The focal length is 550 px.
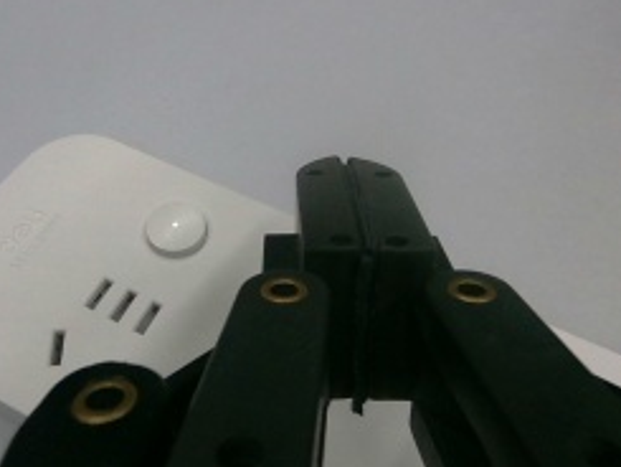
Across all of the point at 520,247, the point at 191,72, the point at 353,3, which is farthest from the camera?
the point at 353,3

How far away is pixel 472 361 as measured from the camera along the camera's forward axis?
0.210 ft

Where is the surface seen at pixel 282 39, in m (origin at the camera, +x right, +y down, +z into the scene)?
(-0.011, -0.078, 0.220)

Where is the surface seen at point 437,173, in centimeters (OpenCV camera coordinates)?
(4.3, -2.0, 18.8)

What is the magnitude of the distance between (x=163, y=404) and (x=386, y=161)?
0.143 meters

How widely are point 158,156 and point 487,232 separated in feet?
0.365

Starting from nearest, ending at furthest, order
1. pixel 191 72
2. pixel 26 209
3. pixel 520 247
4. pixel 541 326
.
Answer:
pixel 541 326, pixel 26 209, pixel 520 247, pixel 191 72

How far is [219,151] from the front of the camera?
7.38 inches

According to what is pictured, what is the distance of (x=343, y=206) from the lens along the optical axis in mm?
95

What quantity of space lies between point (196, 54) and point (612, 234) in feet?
0.531

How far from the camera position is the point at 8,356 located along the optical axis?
0.377ft

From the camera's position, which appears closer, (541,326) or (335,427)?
(541,326)

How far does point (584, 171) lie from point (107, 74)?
0.577ft

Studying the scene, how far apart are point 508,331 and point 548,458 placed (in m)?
0.020

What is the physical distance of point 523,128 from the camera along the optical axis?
203 mm

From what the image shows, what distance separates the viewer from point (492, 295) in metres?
0.076

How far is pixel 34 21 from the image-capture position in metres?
0.216

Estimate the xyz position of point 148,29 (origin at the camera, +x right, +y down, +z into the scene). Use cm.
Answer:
(-6.5, -8.1, 21.8)

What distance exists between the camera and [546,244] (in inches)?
6.94

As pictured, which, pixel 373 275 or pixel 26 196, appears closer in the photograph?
pixel 373 275

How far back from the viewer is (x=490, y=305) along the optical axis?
7.4 cm

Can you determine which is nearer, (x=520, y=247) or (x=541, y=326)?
(x=541, y=326)
